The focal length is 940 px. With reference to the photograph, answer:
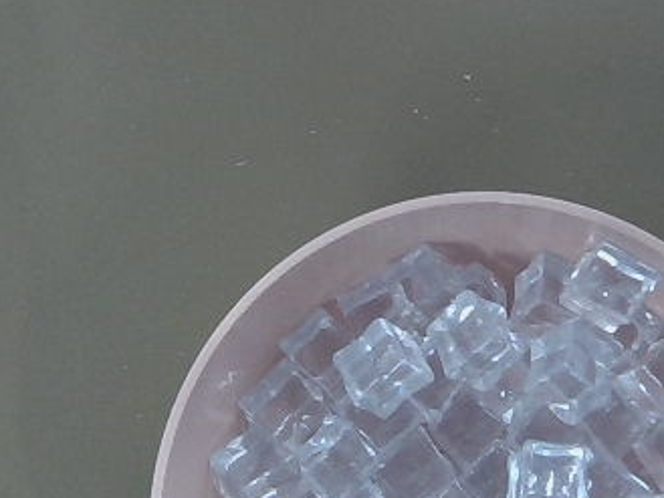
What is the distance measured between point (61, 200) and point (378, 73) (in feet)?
0.461

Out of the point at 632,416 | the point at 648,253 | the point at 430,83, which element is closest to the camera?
the point at 648,253

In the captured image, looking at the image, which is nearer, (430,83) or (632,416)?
(632,416)

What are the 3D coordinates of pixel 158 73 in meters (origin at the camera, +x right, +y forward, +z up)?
(-0.072, 0.393, 0.073)

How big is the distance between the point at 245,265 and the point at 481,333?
0.374ft

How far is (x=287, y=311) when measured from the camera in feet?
1.004

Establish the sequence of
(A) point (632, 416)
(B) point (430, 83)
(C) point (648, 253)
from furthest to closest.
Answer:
(B) point (430, 83)
(A) point (632, 416)
(C) point (648, 253)

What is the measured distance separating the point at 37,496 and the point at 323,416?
143mm

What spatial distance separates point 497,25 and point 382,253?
0.415 feet

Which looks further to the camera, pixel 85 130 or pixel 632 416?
pixel 85 130

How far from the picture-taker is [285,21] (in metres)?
0.388

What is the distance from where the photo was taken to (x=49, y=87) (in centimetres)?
39.8

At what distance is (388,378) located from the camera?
12.16 inches

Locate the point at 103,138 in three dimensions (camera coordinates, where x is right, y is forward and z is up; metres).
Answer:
(-0.094, 0.394, 0.046)

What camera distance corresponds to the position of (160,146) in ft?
1.281

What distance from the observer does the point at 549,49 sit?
373 mm

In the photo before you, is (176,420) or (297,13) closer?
(176,420)

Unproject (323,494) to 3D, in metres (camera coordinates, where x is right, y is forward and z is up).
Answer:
(-0.003, 0.316, -0.082)

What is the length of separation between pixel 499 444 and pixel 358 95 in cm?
15.4

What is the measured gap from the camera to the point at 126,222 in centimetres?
39.0

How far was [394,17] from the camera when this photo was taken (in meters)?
0.382

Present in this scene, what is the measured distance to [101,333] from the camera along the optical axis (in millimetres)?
388

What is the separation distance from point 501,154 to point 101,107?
16.6 centimetres
